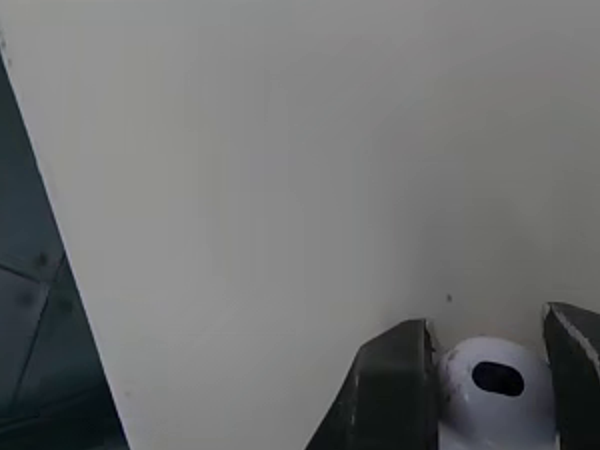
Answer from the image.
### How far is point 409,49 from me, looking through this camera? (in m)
Roughly 0.103 metres.

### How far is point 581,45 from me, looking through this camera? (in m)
Roughly 0.101 metres.

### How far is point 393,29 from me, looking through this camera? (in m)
Roughly 0.103 metres.

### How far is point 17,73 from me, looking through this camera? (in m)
Roughly 0.113 metres.

